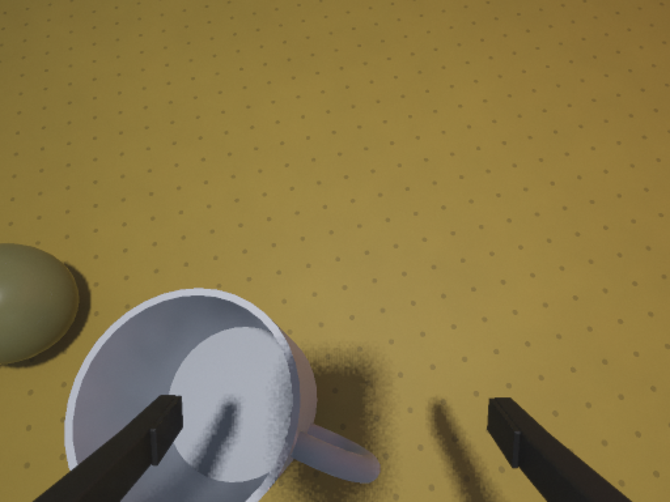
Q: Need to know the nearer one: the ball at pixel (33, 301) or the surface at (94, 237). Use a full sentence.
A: From the camera's viewpoint, the closer of the ball at pixel (33, 301) and the surface at (94, 237) is the ball at pixel (33, 301).
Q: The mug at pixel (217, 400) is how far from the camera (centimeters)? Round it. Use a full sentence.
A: Looking through the camera, the mug at pixel (217, 400) is about 22 cm away.
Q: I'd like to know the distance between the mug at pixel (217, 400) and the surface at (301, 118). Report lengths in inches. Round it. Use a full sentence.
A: The Euclidean distance from the mug at pixel (217, 400) to the surface at (301, 118) measures 8 in.
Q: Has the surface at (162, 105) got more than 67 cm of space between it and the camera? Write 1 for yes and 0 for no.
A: 0
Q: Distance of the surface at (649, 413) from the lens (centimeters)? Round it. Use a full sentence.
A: The surface at (649, 413) lies at roughly 22 cm from the camera.
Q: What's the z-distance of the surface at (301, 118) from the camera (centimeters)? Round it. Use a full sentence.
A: From where the picture was taken, the surface at (301, 118) is about 29 cm away.
